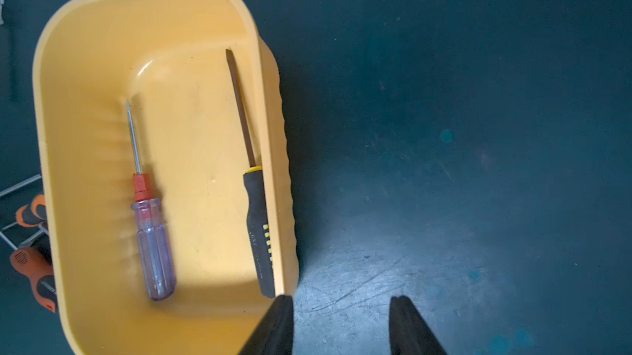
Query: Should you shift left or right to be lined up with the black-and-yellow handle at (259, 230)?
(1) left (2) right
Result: 1
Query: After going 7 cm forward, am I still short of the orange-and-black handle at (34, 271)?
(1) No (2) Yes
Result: 2
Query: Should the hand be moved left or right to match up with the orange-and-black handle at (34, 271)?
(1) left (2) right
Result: 1
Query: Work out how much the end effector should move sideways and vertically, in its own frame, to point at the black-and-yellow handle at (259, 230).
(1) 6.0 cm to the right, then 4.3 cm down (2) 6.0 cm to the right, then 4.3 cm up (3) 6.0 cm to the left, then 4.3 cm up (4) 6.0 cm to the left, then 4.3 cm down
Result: 4
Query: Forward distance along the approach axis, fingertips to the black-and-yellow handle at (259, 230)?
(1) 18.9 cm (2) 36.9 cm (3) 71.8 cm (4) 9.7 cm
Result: 4
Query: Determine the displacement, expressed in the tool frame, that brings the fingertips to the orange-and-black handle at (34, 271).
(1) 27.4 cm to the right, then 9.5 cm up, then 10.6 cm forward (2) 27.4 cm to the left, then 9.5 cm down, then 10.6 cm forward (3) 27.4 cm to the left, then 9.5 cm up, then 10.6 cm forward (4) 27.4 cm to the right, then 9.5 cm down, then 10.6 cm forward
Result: 2
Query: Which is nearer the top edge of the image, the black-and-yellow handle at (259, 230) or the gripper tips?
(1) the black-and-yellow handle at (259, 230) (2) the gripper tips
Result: 1
